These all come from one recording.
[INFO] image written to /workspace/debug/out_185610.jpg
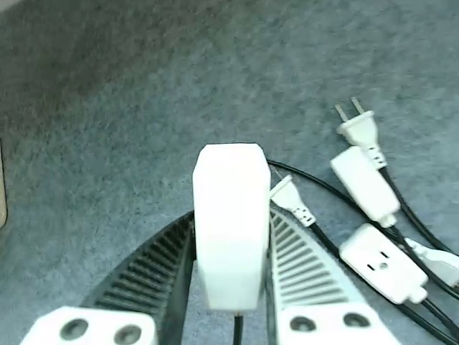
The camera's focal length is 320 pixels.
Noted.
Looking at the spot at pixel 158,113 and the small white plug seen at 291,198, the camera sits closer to the small white plug seen at 291,198.
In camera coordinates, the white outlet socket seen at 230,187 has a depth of 10.7cm.
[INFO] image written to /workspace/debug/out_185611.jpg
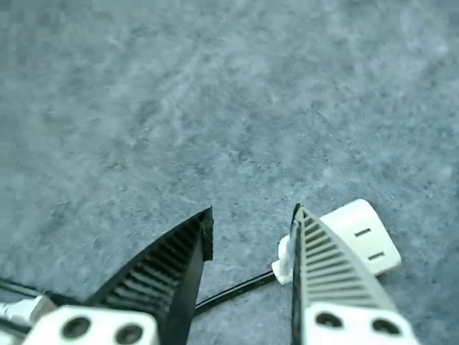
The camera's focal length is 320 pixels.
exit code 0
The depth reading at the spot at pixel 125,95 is 16.9cm.
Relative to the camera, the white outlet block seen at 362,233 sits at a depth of 14.2cm.
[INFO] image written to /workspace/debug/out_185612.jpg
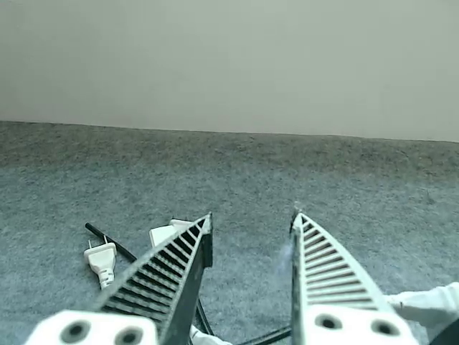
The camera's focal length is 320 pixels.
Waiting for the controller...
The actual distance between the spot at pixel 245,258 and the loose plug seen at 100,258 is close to 11.5cm.
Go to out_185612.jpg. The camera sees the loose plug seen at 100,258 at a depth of 25.1cm.
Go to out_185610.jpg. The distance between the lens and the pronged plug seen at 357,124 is 21.7cm.
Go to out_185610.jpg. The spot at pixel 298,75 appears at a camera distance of 24.2cm.
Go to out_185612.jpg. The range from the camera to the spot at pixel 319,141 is 45.8cm.
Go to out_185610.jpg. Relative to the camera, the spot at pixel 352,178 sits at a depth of 20.6cm.
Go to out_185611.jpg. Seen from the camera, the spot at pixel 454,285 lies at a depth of 16.2cm.
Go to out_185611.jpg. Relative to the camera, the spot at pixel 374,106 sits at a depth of 15.7cm.
